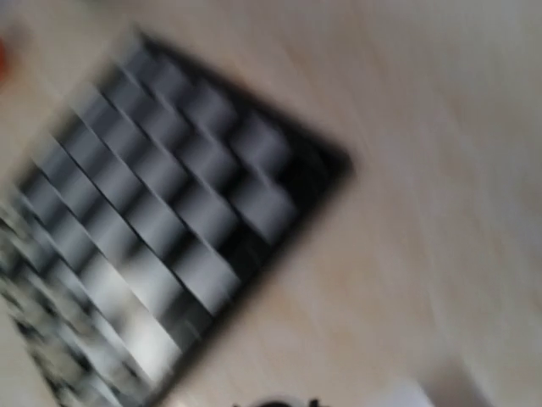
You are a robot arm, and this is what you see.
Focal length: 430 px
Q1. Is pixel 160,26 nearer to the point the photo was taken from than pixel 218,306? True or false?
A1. false

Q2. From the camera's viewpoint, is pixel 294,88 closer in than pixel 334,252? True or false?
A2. false

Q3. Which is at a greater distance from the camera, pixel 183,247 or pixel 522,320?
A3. pixel 183,247

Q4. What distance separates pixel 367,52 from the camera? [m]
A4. 0.338

